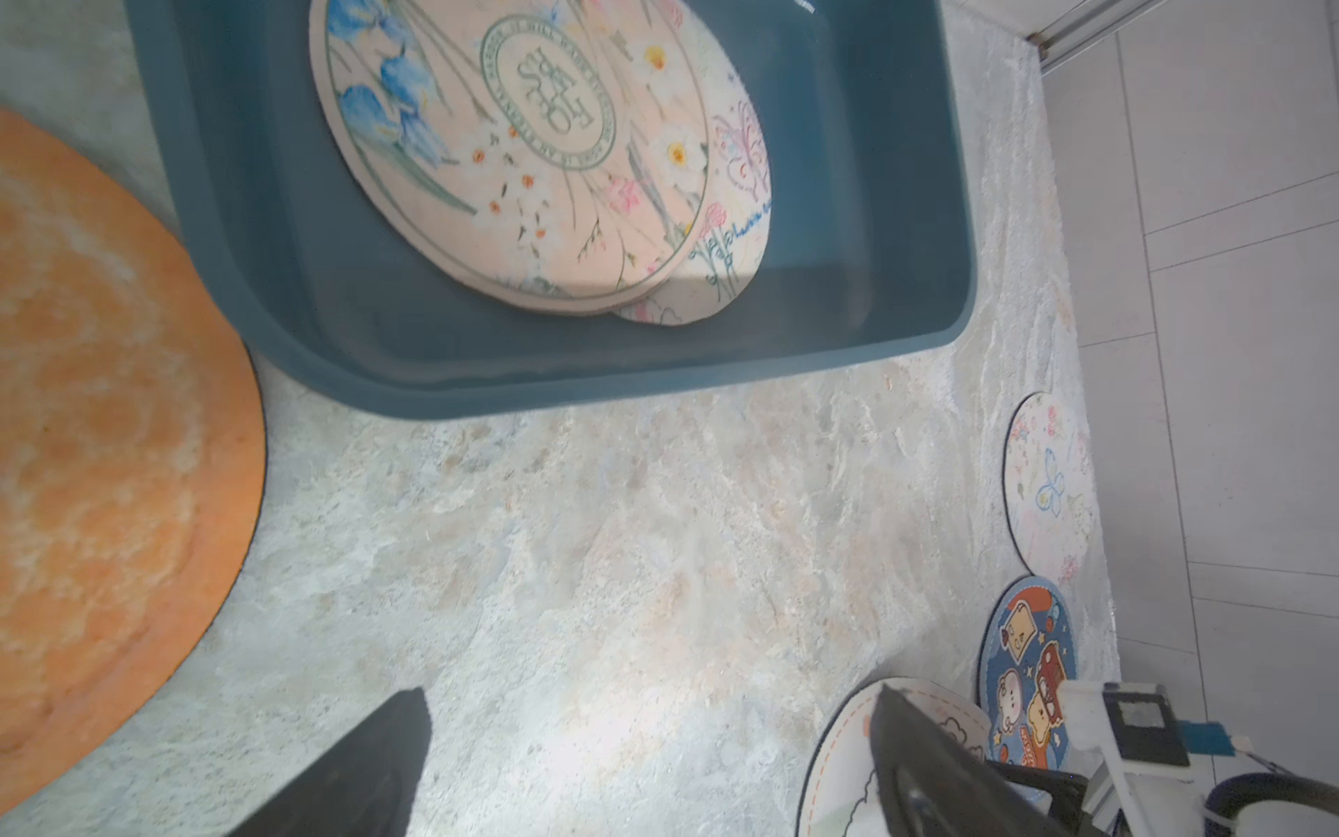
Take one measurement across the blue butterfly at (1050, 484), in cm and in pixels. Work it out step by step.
Physical span ≈ 5.1 cm
Opposite edges: (1047, 510), (1055, 457)
Apparent span = √((1055 − 1047)² + (510 − 457)²) = 54 px
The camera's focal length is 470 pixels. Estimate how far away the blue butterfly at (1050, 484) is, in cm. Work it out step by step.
Depth = focal length × physical span ÷ apparent span = 470 × 5.1 ÷ 54 = 44.4 cm
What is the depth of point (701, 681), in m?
0.25
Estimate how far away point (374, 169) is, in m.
0.18
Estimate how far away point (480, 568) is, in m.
0.20
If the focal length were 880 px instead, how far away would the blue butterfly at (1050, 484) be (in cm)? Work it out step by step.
Depth = focal length × physical span ÷ apparent span = 880 × 5.1 ÷ 54 = 83.1 cm
